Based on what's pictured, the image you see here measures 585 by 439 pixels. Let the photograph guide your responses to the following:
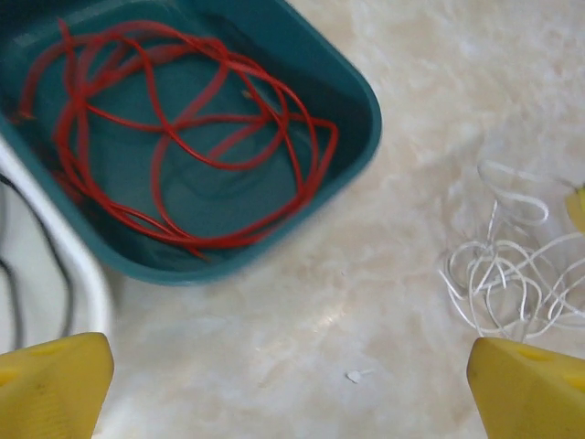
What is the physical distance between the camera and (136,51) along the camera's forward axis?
0.249 m

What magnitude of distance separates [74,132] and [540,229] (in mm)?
328

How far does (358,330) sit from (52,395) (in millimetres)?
171

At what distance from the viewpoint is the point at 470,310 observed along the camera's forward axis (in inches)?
9.11

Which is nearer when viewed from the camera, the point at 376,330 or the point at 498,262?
the point at 376,330

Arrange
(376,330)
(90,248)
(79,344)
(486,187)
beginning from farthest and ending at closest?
(486,187), (376,330), (90,248), (79,344)

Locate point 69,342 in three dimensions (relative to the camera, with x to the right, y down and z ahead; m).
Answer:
(-0.051, 0.028, 0.084)

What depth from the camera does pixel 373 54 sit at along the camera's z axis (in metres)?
0.300

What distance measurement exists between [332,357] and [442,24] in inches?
12.24

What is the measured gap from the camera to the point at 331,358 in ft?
0.678

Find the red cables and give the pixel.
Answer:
(183,137)

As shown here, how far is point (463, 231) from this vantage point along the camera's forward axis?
0.828 feet

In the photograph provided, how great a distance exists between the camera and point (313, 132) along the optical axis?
0.233m

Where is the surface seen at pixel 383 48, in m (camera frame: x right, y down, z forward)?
(0.083, -0.148, 0.304)

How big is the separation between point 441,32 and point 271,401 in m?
0.335

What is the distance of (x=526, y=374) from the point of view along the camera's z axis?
0.073m

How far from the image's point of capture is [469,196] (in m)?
0.264

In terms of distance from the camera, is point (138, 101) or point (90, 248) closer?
point (90, 248)
